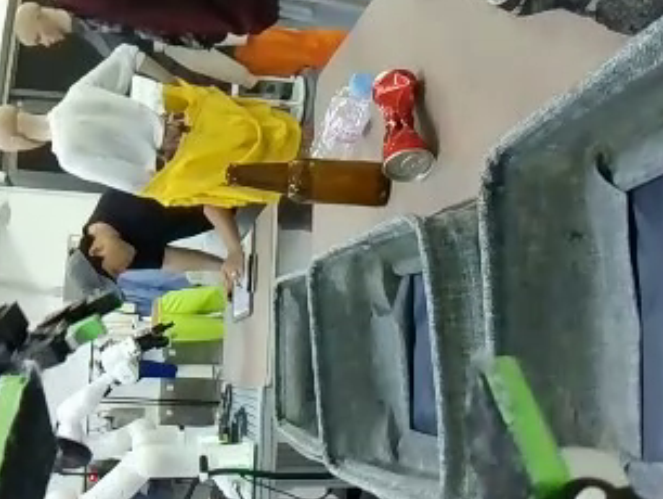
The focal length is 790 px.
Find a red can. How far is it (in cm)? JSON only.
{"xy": [406, 159], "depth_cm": 78.3}
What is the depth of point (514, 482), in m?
0.103
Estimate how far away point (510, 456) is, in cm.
10.6
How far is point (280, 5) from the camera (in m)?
2.618
